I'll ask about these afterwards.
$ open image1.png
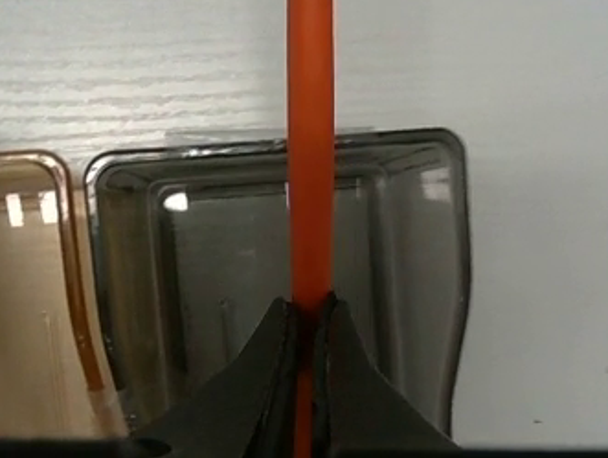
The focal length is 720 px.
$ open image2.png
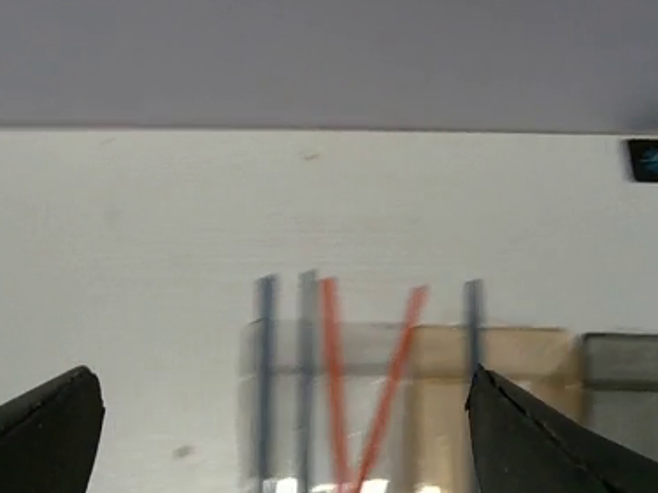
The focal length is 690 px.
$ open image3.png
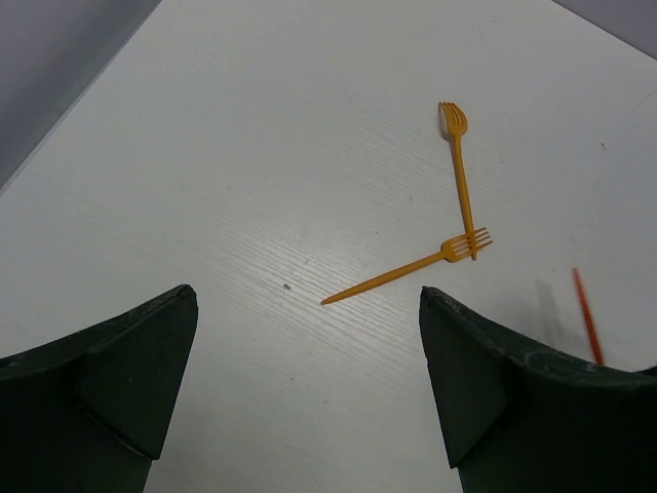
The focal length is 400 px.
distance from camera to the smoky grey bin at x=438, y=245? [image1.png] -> 17.1 cm.
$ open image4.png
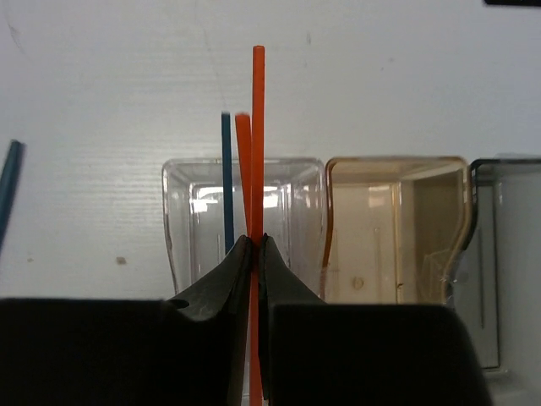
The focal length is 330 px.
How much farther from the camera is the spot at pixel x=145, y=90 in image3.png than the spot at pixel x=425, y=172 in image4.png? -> 17.6 cm.
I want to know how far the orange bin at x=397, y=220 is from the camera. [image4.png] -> 24.0 cm.
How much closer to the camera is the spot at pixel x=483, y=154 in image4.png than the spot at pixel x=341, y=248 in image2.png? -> 18.2 cm.
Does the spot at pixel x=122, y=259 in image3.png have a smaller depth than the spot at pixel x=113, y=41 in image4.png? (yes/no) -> No.
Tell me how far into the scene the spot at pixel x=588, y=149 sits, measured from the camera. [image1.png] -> 22.4 cm.
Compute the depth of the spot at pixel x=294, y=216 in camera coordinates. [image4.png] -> 23.0 cm.
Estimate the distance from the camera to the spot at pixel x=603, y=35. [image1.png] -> 22.3 cm.
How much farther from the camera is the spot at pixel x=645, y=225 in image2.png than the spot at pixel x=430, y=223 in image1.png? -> 26.7 cm.
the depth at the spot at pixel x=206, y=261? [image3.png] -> 35.4 cm.
